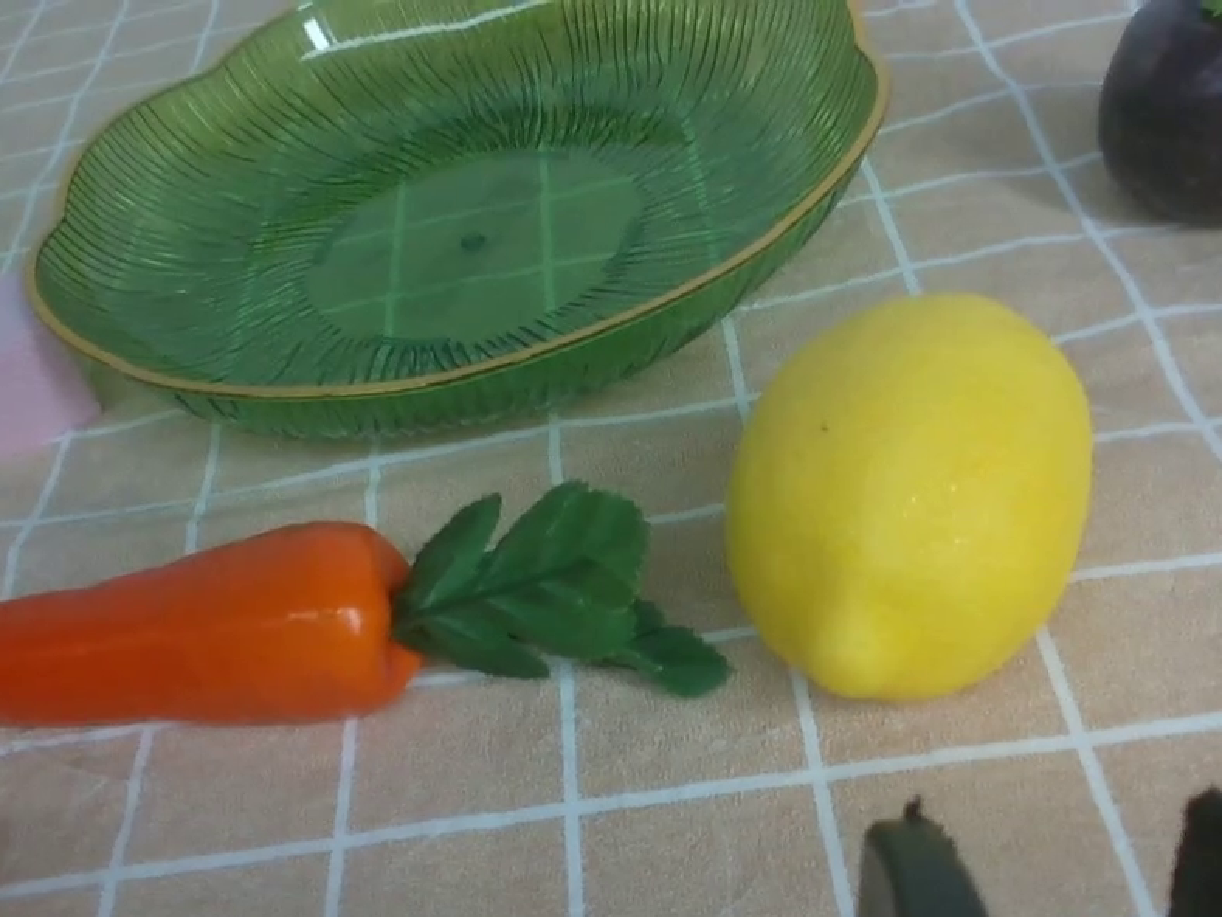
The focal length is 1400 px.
Tell me the distance from the viewpoint to the lemon. Answer in cm. No need to be exact. Tell me briefly. -> Somewhere near 24 centimeters.
In this image, is the lemon narrower than 8 centimeters? -> yes
